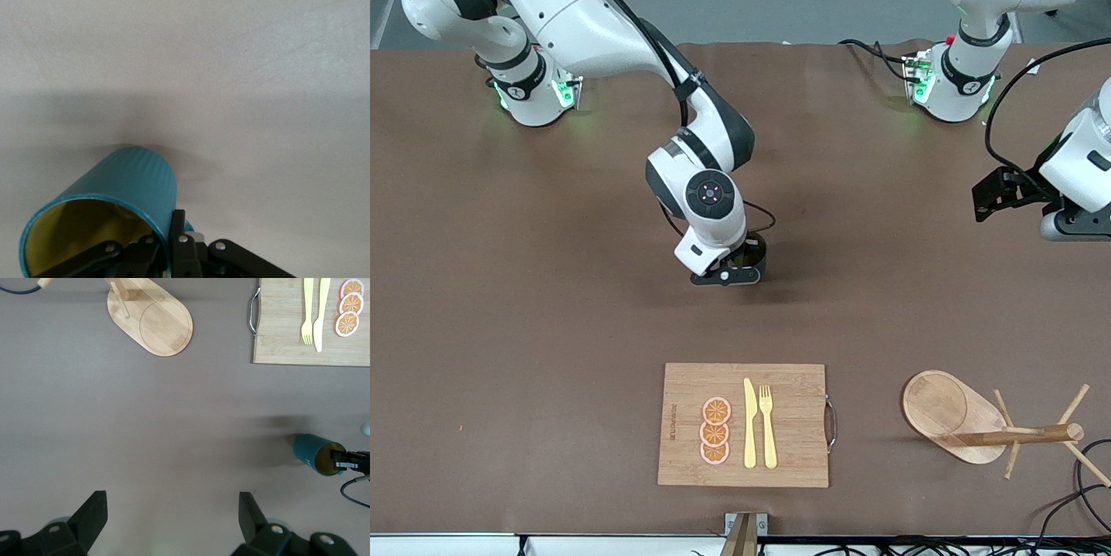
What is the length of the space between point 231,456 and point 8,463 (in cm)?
60.7

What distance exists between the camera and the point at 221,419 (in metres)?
0.60

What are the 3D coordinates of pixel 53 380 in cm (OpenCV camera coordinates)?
(-33.9, -10.0, 56.6)

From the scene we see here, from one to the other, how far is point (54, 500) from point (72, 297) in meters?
0.54

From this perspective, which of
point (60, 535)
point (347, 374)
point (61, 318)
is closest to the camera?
point (60, 535)

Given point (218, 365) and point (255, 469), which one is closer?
point (218, 365)

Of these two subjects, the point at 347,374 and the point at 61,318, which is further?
the point at 347,374

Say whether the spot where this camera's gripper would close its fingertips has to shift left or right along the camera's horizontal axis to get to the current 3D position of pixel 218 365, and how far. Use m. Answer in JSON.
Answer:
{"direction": "right", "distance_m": 0.091}

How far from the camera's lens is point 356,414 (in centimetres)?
61.4

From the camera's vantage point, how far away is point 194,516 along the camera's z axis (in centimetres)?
65.4

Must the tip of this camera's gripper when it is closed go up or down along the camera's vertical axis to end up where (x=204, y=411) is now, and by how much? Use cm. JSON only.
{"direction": "up", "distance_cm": 8.3}

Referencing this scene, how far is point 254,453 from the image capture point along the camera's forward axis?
0.62m

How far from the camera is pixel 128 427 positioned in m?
0.60

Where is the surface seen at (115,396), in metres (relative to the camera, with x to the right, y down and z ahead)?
(-0.184, -0.060, 0.580)

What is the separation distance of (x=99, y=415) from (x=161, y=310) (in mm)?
306

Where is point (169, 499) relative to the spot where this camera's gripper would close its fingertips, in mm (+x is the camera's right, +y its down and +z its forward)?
(-41, 167, 476)

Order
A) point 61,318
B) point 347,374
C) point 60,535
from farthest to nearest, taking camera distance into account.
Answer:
point 347,374 > point 61,318 > point 60,535

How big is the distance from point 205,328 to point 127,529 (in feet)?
1.97

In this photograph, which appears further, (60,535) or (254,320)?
(254,320)

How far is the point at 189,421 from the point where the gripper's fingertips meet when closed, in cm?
43.9

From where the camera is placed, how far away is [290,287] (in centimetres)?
52.9

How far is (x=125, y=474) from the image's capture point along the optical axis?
62.1 cm

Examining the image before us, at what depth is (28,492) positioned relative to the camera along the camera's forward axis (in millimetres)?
621

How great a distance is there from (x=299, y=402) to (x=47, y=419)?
2.199 feet

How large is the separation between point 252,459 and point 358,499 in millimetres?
354

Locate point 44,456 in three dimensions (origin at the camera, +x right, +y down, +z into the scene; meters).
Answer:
(-0.385, 0.101, 0.603)

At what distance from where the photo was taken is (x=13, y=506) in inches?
24.71
